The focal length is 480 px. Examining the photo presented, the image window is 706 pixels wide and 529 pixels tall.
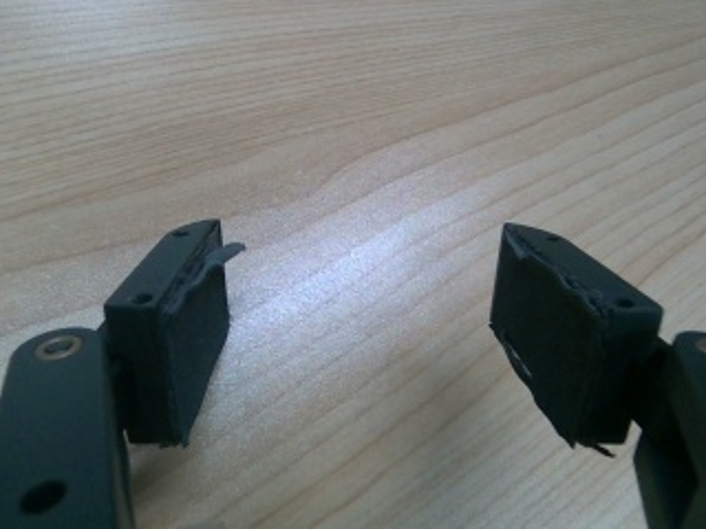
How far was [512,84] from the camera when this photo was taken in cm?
17.9

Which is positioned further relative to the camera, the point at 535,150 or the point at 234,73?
the point at 535,150

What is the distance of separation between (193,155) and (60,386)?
0.077 meters

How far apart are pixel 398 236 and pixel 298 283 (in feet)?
0.105

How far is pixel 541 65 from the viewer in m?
0.192

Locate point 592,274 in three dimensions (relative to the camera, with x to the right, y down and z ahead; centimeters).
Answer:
(4.0, 0.2, 8.1)

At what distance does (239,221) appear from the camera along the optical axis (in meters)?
0.117

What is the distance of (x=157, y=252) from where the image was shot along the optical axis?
0.080 meters

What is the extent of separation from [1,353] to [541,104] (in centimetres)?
18.1

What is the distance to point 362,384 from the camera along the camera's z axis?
10.8 centimetres

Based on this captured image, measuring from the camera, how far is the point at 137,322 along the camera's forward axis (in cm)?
6.5

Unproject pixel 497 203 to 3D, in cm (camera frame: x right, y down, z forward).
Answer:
(4.4, -1.8, 14.8)

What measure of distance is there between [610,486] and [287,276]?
0.299 feet

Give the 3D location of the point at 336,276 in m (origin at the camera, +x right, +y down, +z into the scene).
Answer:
(-0.004, 0.003, 0.118)

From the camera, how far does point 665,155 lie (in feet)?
0.618

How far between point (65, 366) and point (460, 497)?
0.082m

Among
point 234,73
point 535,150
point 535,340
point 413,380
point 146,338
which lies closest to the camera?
point 146,338

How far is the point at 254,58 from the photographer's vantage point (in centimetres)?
14.5

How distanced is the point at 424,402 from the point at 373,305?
0.025 metres

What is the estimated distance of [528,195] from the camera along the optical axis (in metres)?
0.154

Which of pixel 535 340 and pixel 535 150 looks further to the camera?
pixel 535 150

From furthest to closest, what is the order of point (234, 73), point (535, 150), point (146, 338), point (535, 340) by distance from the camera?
1. point (535, 150)
2. point (234, 73)
3. point (535, 340)
4. point (146, 338)
